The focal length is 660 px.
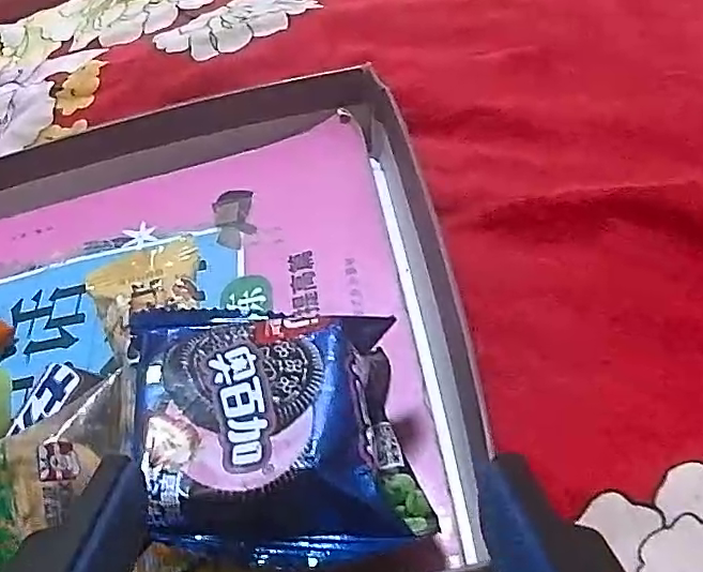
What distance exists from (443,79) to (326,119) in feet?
0.20

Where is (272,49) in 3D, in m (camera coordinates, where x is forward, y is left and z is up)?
(0.350, 0.043, 0.132)

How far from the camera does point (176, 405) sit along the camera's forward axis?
145 mm

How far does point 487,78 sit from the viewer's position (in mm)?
298

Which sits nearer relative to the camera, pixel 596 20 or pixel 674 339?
pixel 674 339

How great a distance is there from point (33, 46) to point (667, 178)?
0.48 m

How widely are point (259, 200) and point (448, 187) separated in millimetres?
79

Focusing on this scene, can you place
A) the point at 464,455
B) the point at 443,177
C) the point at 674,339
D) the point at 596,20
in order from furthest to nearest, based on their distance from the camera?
the point at 596,20
the point at 443,177
the point at 674,339
the point at 464,455

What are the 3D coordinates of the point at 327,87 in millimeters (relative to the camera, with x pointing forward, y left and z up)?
(289, 10, 90)

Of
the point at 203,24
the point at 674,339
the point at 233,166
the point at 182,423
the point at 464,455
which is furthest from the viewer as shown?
the point at 203,24

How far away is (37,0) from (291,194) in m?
0.45

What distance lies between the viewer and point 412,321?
21.4 cm

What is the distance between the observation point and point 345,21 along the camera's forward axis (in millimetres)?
354

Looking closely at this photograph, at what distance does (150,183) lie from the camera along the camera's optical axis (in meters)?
0.30

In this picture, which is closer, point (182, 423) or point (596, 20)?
point (182, 423)

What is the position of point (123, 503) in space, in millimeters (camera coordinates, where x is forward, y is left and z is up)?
(103, 38, -37)

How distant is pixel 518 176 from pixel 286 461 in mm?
163

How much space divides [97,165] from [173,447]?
20.8 centimetres

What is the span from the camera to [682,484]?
14.8cm

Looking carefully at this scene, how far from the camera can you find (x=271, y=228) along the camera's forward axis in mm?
261

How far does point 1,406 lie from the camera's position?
0.19 m

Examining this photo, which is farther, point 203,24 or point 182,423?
point 203,24

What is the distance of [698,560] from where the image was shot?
0.13 m
